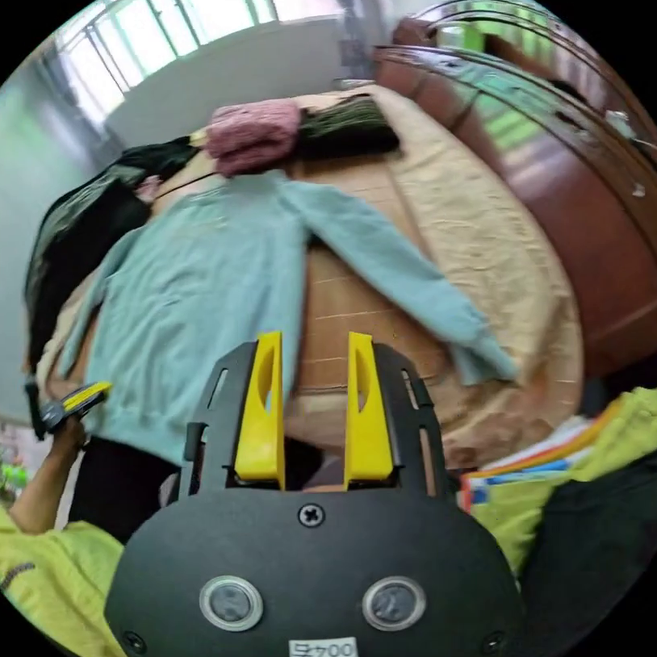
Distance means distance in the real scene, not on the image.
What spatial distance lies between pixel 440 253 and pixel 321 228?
0.709ft

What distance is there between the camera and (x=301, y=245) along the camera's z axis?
1.274 ft

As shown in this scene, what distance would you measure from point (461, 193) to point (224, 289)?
0.513 meters

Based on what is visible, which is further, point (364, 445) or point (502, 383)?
point (502, 383)

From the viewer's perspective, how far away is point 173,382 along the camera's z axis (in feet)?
1.078

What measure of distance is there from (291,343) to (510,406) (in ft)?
1.072

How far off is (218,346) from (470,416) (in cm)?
41.3

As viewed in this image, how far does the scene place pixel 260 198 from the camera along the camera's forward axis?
511mm

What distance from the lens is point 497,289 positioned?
0.289 metres

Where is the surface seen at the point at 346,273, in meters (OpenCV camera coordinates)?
(0.032, -0.095, 0.380)

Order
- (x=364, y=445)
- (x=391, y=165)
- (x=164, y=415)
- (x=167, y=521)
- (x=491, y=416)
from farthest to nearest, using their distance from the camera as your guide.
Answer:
(x=391, y=165)
(x=164, y=415)
(x=491, y=416)
(x=364, y=445)
(x=167, y=521)

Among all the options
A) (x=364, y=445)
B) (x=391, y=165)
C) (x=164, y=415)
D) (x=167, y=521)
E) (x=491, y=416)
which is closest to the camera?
(x=167, y=521)

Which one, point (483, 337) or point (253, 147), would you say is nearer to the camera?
point (483, 337)

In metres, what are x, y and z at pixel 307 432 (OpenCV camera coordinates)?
(-0.031, 0.158, 0.320)

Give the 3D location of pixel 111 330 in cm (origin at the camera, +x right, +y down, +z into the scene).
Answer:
(-56.0, -0.5, 41.3)

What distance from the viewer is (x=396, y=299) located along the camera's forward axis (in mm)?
312

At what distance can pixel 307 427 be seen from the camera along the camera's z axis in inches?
12.29

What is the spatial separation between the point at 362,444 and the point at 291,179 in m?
0.671

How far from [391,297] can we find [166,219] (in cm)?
73.8

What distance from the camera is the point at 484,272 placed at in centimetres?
31.1

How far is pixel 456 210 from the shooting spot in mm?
368

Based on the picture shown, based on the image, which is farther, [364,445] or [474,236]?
[474,236]

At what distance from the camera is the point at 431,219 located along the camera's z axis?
39.5 cm
